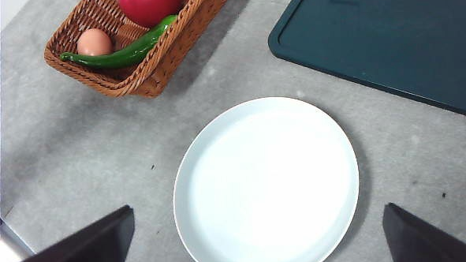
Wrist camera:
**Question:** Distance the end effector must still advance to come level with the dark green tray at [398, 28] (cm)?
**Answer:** About 29.1 centimeters.

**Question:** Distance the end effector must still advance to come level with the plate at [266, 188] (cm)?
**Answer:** About 20.0 centimeters.

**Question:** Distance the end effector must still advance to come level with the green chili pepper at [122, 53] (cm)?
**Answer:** About 36.3 centimeters.

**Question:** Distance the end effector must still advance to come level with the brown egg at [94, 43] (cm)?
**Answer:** About 38.6 centimeters.

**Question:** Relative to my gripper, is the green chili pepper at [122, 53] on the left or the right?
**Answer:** That's left.

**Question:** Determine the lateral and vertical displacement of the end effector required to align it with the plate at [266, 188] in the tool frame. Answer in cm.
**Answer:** In the end effector's frame, pointing the fingers straight at the plate at [266, 188] calls for a shift of 0.8 centimeters right and 10.7 centimeters down.

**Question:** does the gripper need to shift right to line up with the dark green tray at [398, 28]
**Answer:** yes

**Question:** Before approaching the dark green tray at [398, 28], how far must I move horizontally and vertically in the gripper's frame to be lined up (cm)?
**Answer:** Move the gripper 14.9 centimeters right and 3.6 centimeters up.

